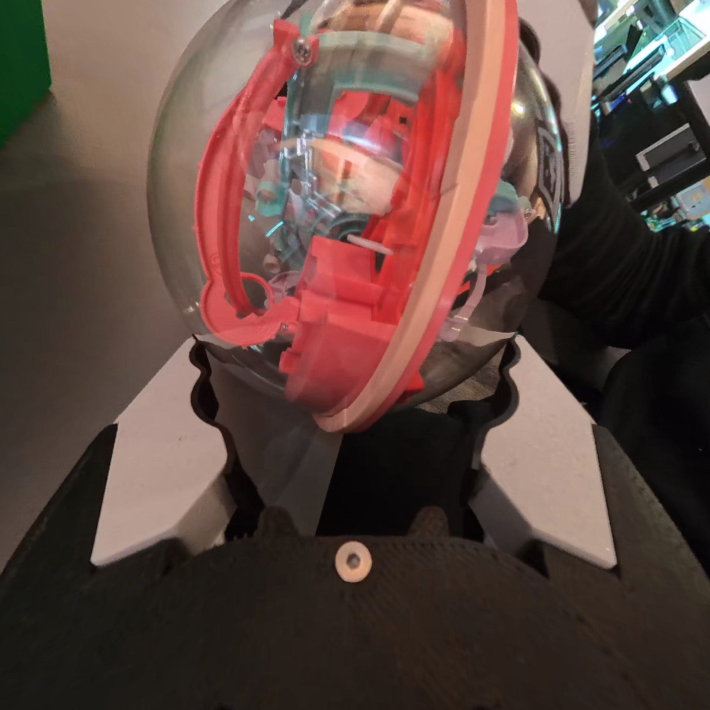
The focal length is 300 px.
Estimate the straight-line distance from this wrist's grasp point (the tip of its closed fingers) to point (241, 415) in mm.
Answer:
83

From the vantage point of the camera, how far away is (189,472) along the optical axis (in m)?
0.068

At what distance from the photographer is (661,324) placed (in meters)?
0.287

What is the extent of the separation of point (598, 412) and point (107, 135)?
405mm

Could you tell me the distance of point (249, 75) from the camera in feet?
0.266

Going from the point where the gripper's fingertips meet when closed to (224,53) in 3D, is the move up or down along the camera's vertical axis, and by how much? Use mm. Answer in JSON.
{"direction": "up", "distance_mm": 69}

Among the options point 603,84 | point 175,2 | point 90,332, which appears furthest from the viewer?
point 603,84

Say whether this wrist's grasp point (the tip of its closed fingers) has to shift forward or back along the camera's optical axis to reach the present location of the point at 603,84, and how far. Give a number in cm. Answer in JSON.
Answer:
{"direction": "forward", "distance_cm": 283.4}

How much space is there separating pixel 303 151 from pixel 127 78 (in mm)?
223

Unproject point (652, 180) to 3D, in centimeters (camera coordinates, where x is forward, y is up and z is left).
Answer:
(138.0, 80.8, -137.6)

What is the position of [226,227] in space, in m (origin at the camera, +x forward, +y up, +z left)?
(0.086, 0.037, 0.037)

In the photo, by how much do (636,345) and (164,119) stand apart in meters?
0.408

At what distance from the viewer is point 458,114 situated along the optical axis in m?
0.069

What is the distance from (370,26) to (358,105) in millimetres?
20

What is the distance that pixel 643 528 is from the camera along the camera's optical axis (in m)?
0.057

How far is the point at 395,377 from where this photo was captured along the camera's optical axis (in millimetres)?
78

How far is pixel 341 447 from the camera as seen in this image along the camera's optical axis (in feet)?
0.713

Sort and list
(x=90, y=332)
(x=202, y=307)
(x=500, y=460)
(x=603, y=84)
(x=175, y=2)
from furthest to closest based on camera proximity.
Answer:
(x=603, y=84), (x=175, y=2), (x=90, y=332), (x=202, y=307), (x=500, y=460)

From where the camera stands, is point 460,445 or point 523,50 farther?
point 460,445

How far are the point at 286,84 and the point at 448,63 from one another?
0.137ft

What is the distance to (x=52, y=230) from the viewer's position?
14.7cm

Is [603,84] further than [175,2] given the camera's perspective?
Yes

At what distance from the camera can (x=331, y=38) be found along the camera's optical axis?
0.078 metres

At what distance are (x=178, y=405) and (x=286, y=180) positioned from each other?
70 mm

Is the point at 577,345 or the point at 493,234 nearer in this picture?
the point at 493,234

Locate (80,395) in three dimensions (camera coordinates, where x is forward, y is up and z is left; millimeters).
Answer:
(133, -18, 122)

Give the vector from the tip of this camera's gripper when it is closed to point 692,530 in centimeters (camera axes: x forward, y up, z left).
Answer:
(1.9, -11.6, -19.3)
